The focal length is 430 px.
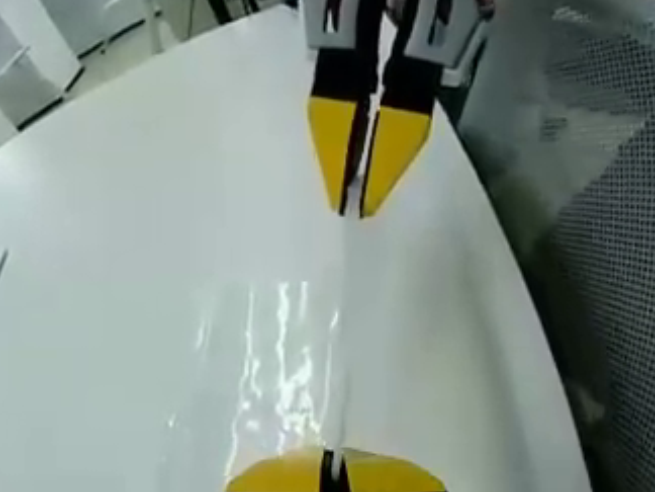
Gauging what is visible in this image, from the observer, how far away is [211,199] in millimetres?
395

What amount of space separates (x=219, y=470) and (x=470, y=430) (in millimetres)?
152

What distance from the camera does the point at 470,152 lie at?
343mm

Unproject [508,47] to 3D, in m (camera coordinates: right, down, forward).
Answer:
(0.135, -0.149, 0.276)

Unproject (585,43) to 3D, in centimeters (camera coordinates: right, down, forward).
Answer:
(15.9, -12.6, 20.8)

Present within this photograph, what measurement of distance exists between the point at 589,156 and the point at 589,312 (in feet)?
0.32

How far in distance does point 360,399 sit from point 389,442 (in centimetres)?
3.1

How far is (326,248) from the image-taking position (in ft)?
1.03

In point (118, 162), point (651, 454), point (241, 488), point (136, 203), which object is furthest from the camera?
point (118, 162)

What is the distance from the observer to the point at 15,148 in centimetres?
77.5

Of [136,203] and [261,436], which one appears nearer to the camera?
[261,436]

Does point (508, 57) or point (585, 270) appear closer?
point (585, 270)

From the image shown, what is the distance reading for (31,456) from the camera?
0.895ft

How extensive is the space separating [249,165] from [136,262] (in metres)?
0.14

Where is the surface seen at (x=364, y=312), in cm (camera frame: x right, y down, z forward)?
(2.4, 4.3, 27.3)

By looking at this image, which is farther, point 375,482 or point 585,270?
point 585,270

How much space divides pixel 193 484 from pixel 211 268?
0.17 metres

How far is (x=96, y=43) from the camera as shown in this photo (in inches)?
156.05

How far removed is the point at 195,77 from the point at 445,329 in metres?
0.54

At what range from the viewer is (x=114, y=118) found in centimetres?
61.8

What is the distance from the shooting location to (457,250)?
0.919ft

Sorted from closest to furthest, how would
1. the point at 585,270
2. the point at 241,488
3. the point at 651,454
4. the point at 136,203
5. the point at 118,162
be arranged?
the point at 241,488 → the point at 651,454 → the point at 585,270 → the point at 136,203 → the point at 118,162

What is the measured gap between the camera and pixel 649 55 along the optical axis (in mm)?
164
